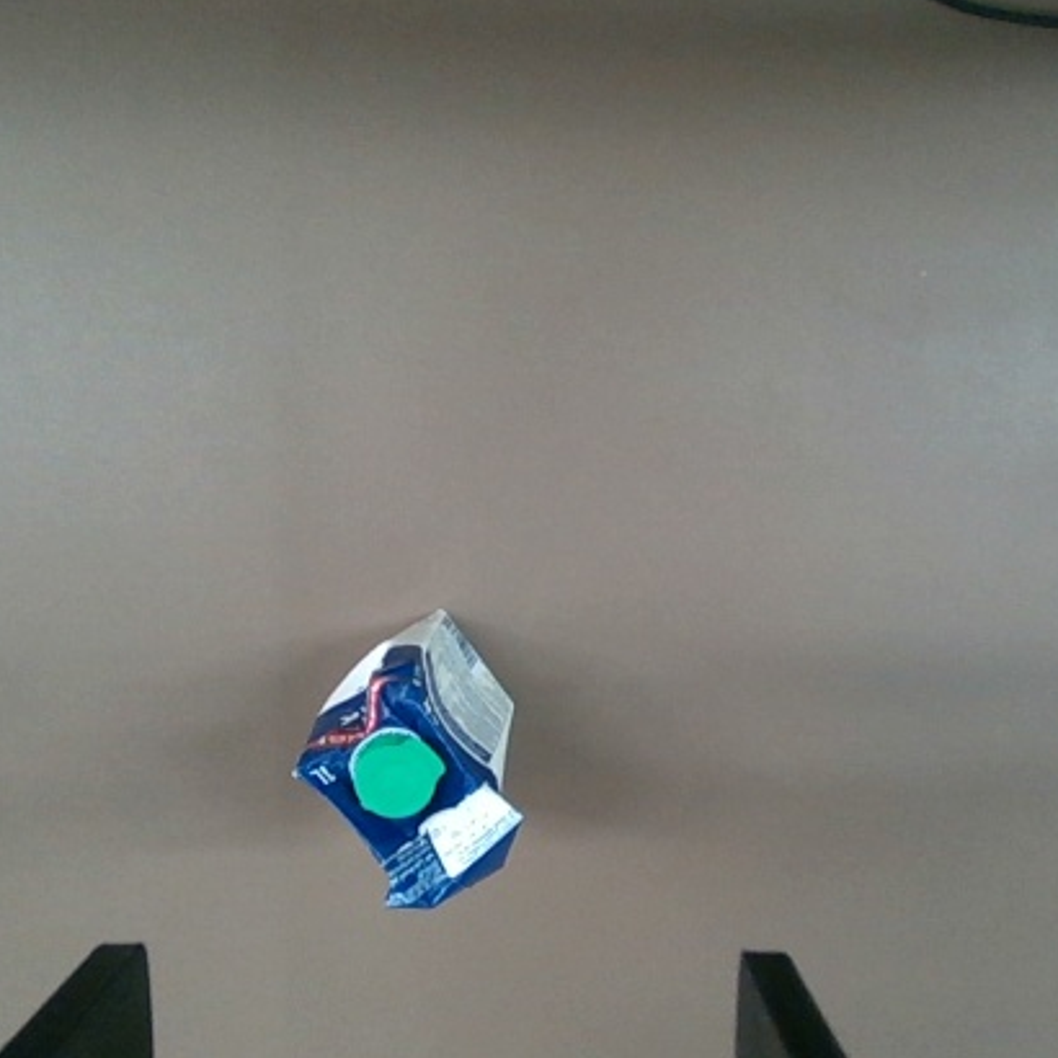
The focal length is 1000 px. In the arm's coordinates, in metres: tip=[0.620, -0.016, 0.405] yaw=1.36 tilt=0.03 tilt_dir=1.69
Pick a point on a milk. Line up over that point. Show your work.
Milk: pixel (411, 762)
Spot straight below the gripper: (471, 647)
Error right in the image ≈ -0.021 m
Error up in the image ≈ -0.017 m
Image right, in the arm's axes = (cos(yaw), sin(yaw)) = (cos(1.36), sin(1.36)) = (0.209, 0.978)
Image up, in the arm's axes = (-sin(yaw), cos(yaw)) = (-0.978, 0.209)
Move = error right × image right + error up × image up = -0.021 × (0.209, 0.978) + (-0.017) × (-0.978, 0.209) = (0.012, -0.024) m
Target = tip + move = (0.620, -0.016) + (0.012, -0.024) = (0.632, -0.040) m
Distance to move = √(0.012² + (-0.024)²) = 0.027 m
Lined up to begin with (within 0.02 m)? 0.027 ≥ 0.02, so no
